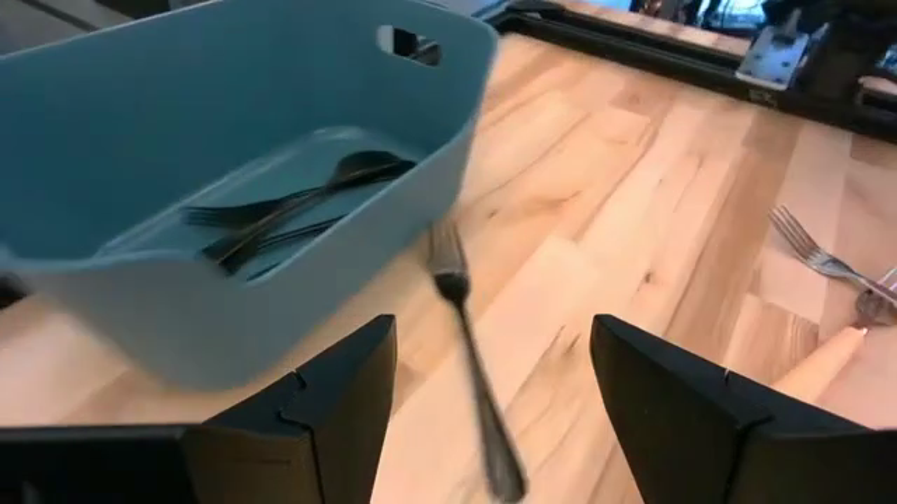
If the gripper moves 0.3 m forward, will its fingertips undershoot the dark utensil at pixel (450, 273)?
No
which way does the dark utensil at pixel (450, 273) need to move to get to the silver fork at pixel (823, 263)? left or right?
right
Is advancing the gripper 0.5 m too little to take its fingertips up to the silver fork at pixel (823, 263)?
No
